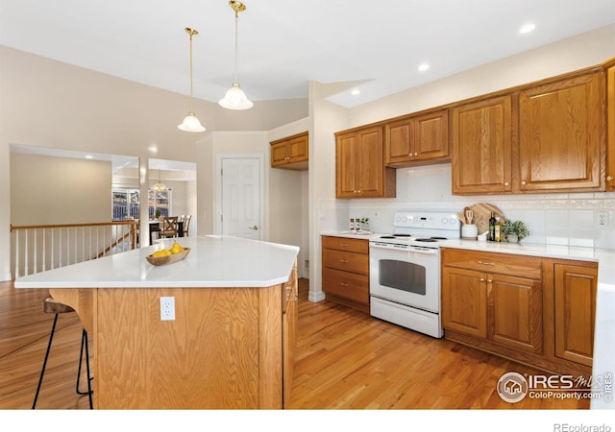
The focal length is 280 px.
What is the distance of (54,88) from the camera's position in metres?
4.38

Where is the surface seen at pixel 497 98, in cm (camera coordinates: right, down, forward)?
(172, -107, 259)

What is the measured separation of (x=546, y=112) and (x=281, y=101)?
12.3 ft

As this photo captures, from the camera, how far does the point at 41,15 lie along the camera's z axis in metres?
3.02

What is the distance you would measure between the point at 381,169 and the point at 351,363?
2.19 meters

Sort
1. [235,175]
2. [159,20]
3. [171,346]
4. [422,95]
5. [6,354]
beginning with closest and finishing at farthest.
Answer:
[171,346], [6,354], [159,20], [422,95], [235,175]

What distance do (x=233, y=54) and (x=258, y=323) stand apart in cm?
332

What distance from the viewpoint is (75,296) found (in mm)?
1378

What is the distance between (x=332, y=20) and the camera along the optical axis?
2686 mm

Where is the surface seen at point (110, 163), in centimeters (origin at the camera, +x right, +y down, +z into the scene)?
(-482, -128, 695)

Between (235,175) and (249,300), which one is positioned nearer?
(249,300)

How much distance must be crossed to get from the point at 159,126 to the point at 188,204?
22.4ft

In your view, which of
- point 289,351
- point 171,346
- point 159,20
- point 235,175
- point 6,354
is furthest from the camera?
point 235,175

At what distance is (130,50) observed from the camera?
11.8ft

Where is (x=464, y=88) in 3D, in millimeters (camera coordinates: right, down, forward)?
(1728, -1400, 3133)

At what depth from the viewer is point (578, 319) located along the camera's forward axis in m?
1.93

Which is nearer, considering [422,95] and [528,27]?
[528,27]

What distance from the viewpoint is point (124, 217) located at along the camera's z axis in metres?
10.5

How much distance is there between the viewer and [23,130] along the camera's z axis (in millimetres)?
4207

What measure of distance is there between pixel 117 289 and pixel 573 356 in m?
2.86

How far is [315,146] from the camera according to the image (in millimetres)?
3709

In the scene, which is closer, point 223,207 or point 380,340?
point 380,340

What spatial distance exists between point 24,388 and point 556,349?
3.68 m
